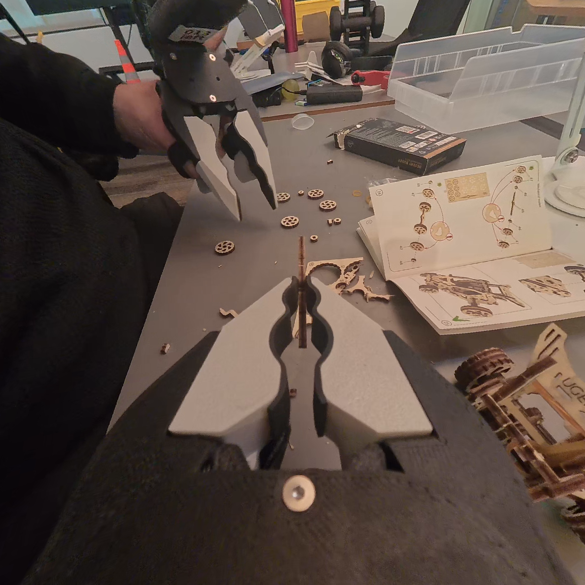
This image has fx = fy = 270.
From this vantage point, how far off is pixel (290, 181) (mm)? 417 millimetres.
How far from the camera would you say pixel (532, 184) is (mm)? 253 millimetres.
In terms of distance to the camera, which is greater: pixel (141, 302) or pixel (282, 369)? Pixel (141, 302).
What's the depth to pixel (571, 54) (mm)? 417 millimetres.
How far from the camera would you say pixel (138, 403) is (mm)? 70 millimetres.
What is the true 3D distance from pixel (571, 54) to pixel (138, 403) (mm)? 701 millimetres.
